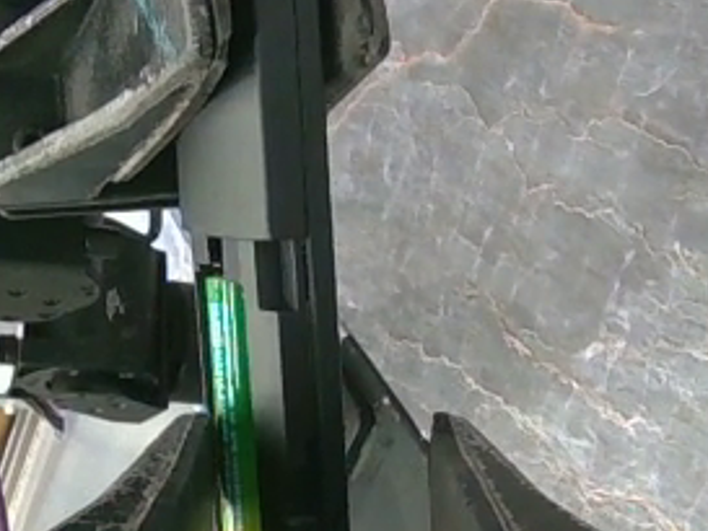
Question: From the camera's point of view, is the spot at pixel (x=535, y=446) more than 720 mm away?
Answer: No.

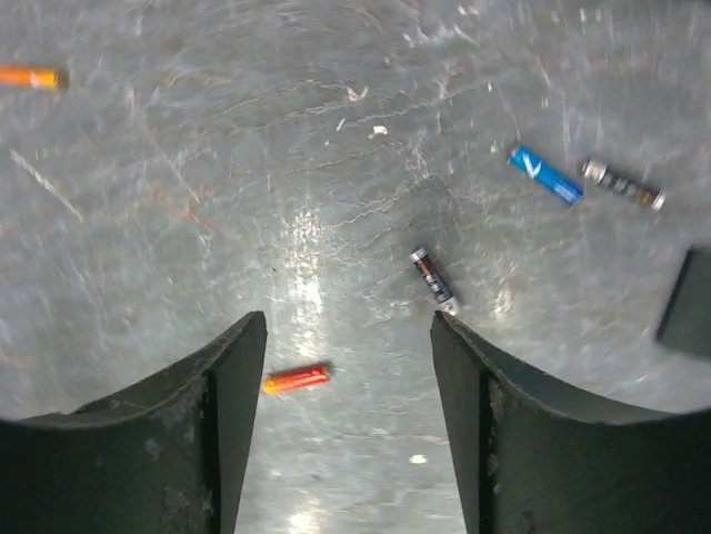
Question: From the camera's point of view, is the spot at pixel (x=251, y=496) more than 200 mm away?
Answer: Yes.

